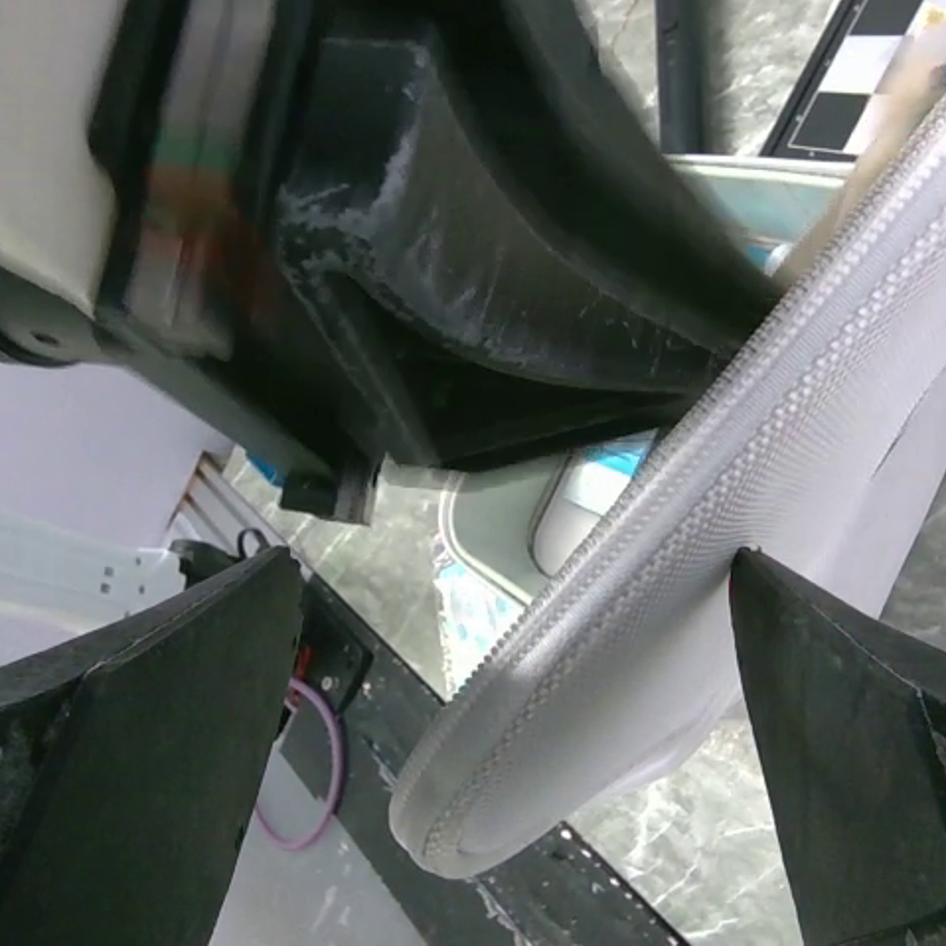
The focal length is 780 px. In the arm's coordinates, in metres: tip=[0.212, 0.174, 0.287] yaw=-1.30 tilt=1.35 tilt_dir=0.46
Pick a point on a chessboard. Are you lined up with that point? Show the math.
Chessboard: at (828, 121)
Where the gripper would land, going straight down: (929, 697)
Offset right in the image ≈ 0.010 m (as if seen from straight overhead; perspective puts the point's pixel left of the landing spot)
Offset up in the image ≈ 0.312 m
Image right, in the arm's axes = (cos(yaw), sin(yaw)) = (cos(-1.30), sin(-1.30)) = (0.267, -0.964)
Image up, in the arm's axes = (-sin(yaw), cos(yaw)) = (0.964, 0.267)
Move = offset right · image right + offset up · image up = 0.010 · (0.267, -0.964) + 0.312 · (0.964, 0.267) = (0.303, 0.074) m
Target = tip + move = (0.212, 0.174) + (0.303, 0.074) = (0.515, 0.248) m
Length of the move = √(0.303² + 0.074²) = 0.312 m
Lined up (within 0.02 m)? 0.312 ≥ 0.02, so no
